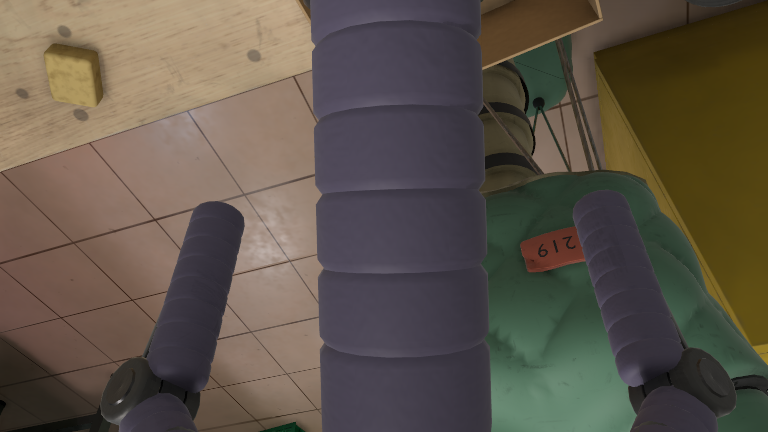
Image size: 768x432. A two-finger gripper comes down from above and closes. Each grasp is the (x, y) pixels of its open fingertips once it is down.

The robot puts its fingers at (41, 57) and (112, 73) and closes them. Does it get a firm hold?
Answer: Yes

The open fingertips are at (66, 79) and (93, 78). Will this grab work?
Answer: No

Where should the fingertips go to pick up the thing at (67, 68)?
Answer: [[42, 65], [113, 77]]

